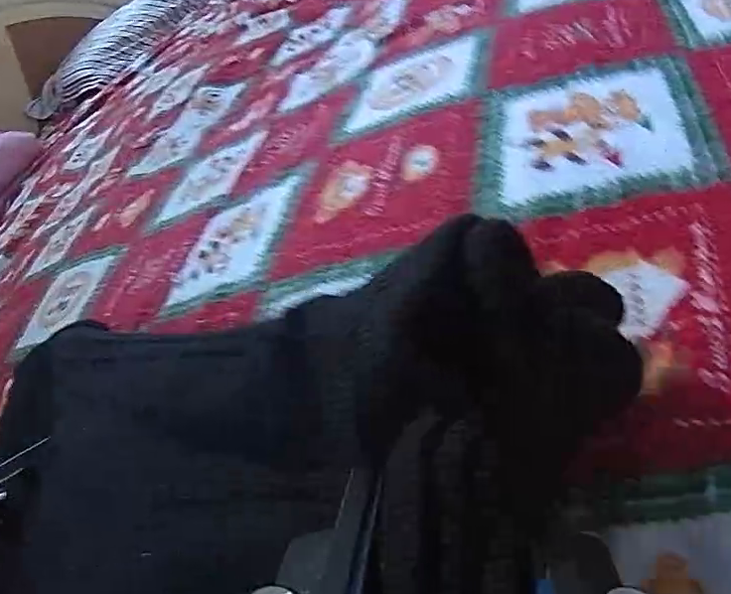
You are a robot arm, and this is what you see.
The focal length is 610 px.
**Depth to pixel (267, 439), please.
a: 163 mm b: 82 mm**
a

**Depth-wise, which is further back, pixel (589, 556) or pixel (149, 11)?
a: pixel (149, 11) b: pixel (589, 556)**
a

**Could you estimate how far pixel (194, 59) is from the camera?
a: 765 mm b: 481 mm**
a

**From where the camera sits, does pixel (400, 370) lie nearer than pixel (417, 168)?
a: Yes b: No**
a

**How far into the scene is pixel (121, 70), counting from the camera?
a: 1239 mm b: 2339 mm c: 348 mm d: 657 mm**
a

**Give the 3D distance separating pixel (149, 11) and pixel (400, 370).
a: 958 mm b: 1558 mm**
b

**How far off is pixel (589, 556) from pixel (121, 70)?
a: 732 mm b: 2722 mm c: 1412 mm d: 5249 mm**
c

